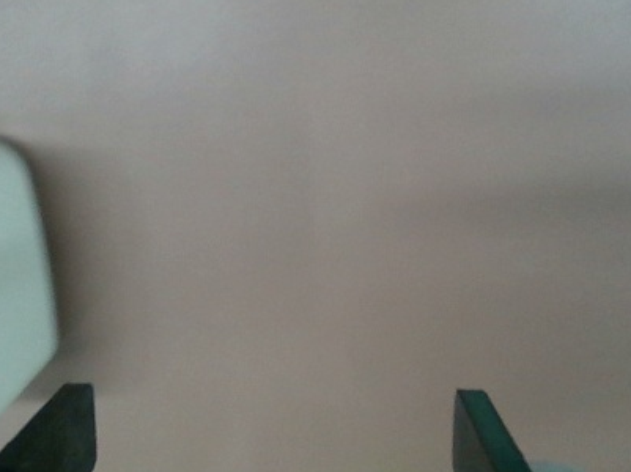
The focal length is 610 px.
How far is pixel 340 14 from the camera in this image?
54.4cm

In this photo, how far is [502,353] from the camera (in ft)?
2.10

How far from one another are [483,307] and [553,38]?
269 millimetres

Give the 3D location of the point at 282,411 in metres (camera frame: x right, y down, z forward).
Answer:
(-0.036, 0.187, 0.668)

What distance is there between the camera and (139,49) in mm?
558

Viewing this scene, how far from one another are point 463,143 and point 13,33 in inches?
17.22

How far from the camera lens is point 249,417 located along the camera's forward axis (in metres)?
0.67

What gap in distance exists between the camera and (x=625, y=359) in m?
0.64

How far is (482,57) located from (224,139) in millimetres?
254

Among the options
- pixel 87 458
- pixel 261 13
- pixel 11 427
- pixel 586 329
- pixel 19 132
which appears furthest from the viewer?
pixel 11 427

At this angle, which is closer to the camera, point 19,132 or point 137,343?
point 19,132

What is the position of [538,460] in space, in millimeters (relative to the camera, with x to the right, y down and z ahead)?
(241, 241, 673)

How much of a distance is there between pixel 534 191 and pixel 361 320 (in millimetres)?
214

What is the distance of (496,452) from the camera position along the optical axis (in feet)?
0.40

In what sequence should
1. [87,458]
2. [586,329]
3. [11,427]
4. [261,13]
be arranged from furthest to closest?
[11,427], [586,329], [261,13], [87,458]

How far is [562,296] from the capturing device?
0.62 metres

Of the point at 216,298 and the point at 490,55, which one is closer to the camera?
the point at 490,55

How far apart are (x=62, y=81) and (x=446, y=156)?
0.37 metres

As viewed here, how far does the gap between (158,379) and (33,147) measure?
0.27 metres

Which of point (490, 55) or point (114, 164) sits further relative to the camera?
point (114, 164)

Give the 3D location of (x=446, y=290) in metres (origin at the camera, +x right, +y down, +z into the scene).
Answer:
(0.131, 0.054, 0.621)

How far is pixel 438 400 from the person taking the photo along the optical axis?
65.9 cm

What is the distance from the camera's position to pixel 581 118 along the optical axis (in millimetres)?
566
